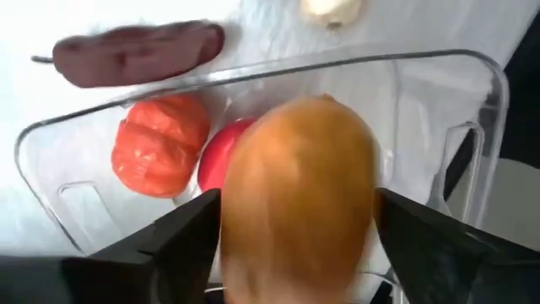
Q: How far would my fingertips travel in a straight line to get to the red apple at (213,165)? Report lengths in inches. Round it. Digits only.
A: 4
